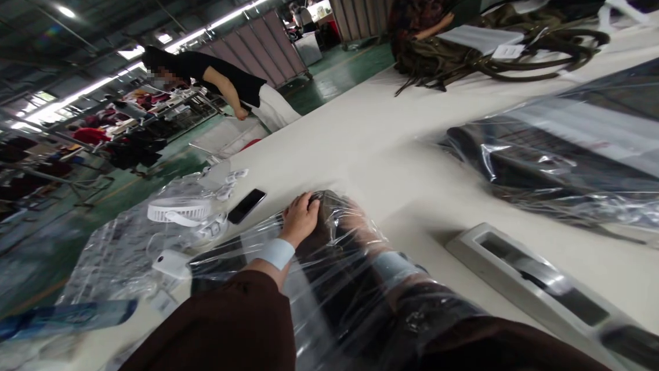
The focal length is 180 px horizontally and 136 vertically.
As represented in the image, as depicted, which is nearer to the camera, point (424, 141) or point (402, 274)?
point (402, 274)

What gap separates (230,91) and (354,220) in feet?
4.029

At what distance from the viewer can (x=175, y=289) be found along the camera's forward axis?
1.784 feet

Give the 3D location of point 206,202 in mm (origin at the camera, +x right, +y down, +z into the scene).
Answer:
(-413, 76, 585)

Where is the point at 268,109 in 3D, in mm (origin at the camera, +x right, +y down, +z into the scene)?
(-427, -700, 1148)

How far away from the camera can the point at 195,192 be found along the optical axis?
0.825 metres

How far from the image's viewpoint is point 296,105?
12.157 ft

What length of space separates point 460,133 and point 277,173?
1.959ft

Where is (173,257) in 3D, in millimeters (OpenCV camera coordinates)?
(-490, 296, 565)

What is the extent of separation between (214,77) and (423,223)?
135.7 cm

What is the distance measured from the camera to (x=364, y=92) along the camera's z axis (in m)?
0.865

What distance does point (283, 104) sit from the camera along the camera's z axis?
45.12 inches

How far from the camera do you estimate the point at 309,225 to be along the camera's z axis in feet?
1.199

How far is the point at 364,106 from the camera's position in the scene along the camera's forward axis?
789 mm

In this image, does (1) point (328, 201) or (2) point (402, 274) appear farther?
(1) point (328, 201)

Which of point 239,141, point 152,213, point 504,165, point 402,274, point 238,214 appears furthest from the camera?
point 239,141

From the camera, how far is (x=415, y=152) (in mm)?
545

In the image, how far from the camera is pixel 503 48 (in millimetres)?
593

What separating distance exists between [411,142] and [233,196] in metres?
0.703

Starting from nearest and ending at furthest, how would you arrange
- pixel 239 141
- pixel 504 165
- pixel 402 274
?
1. pixel 402 274
2. pixel 504 165
3. pixel 239 141

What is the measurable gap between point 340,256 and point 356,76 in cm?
445.9

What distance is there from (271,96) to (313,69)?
3428 millimetres

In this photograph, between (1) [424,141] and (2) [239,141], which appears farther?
(2) [239,141]
